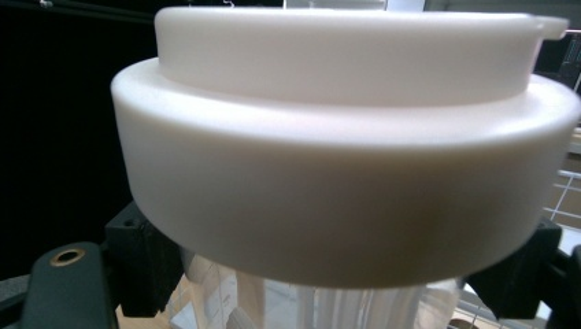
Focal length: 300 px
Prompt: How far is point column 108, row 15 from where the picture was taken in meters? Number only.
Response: 1.012

